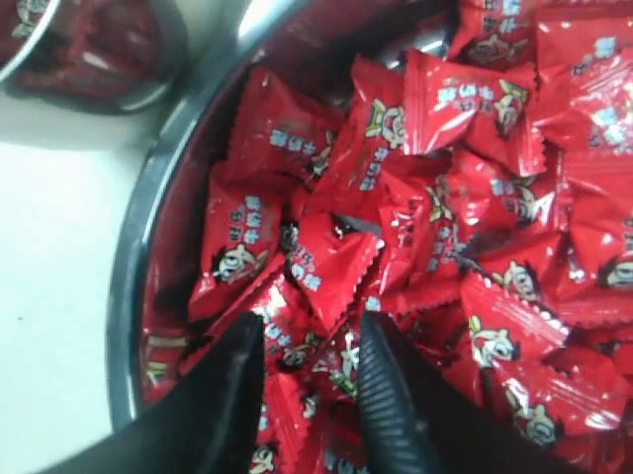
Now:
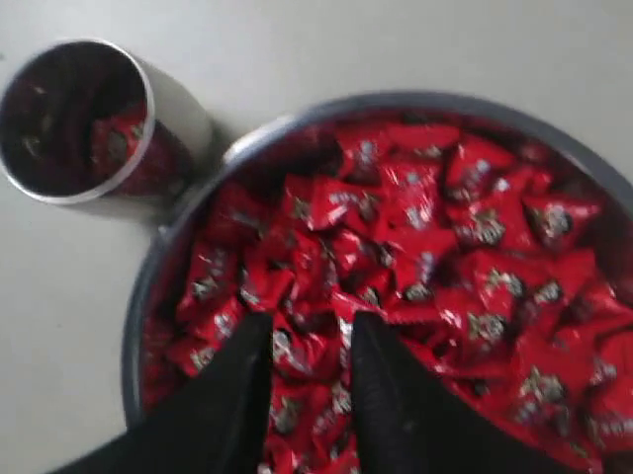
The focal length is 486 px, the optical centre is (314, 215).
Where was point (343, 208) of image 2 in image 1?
[466, 114]
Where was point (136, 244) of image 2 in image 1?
[116, 191]
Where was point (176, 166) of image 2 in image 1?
[159, 43]
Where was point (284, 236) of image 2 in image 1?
[359, 169]
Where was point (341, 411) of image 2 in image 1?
hidden
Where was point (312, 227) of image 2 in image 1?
[409, 151]
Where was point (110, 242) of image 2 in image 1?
[74, 189]
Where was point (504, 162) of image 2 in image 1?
out of view
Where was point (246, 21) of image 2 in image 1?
out of view
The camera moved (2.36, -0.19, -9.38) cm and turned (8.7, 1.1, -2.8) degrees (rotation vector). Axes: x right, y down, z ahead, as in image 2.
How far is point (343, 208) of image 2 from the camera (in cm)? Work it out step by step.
In image 1: (466, 114)
Lens distortion: small
Without the rotation = (466, 114) rotated by (-8.7, -1.1, 2.8) degrees = (456, 197)
Shift in x = 456 - 343 = 113 px
Pixels from centre = 456 - 314 = 142 px
Depth = (focal length · move right - pixels from centre · move ahead) / shift = (486 · 2.36 - 142 · (-9.38)) / 113 = (1146.96 - (-1331.96)) / 113 = 2478.92 / 113 = 21.9 cm
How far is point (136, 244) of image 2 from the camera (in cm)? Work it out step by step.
In image 1: (116, 191)
Lens distortion: small
Without the rotation = (116, 191) rotated by (-8.7, -1.1, 2.8) degrees = (104, 255)
Shift in x = 104 - 136 = -32 px
Pixels from centre = 104 - 314 = -210 px
Depth = (focal length · move right - pixels from centre · move ahead) / shift = (486 · 2.36 - (-210) · (-9.38)) / (-32) = (1146.96 - 1969.8) / (-32) = -822.84 / (-32) = 25.7 cm
